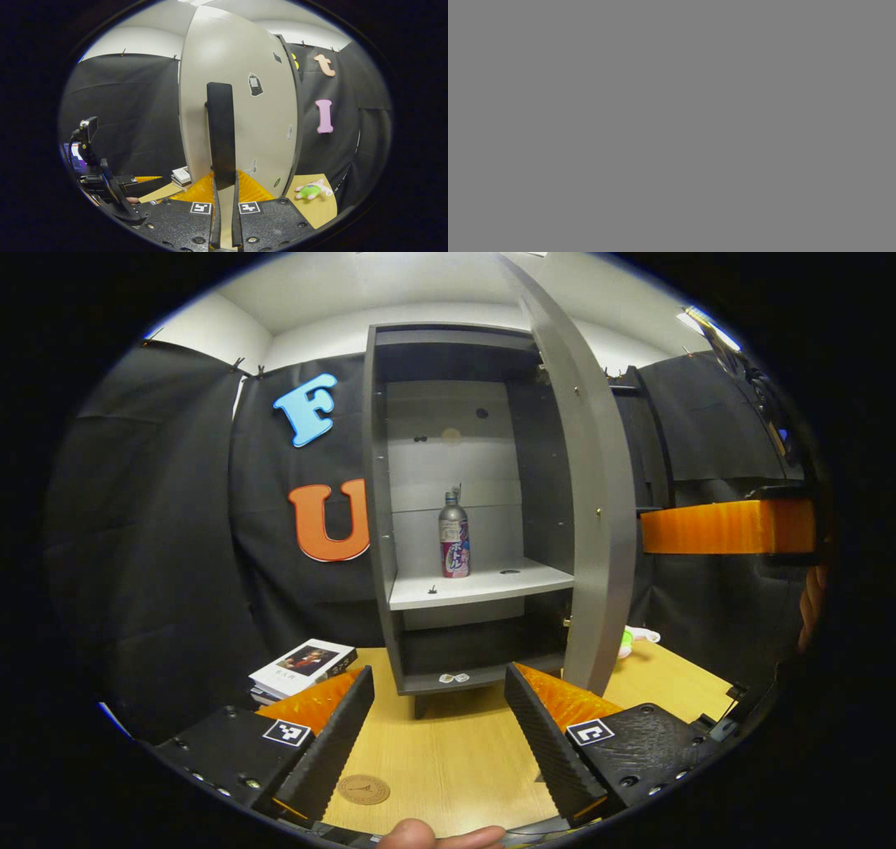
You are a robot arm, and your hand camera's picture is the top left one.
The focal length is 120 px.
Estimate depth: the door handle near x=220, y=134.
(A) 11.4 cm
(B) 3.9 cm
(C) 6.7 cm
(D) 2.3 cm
A
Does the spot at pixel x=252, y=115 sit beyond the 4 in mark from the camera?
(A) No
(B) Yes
B
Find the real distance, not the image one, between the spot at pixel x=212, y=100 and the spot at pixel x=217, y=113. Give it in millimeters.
17 mm
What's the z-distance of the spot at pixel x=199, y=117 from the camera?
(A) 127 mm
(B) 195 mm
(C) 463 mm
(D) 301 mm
A
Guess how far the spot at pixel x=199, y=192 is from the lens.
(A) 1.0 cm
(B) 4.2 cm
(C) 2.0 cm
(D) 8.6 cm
D
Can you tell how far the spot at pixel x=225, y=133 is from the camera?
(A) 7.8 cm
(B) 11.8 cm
B
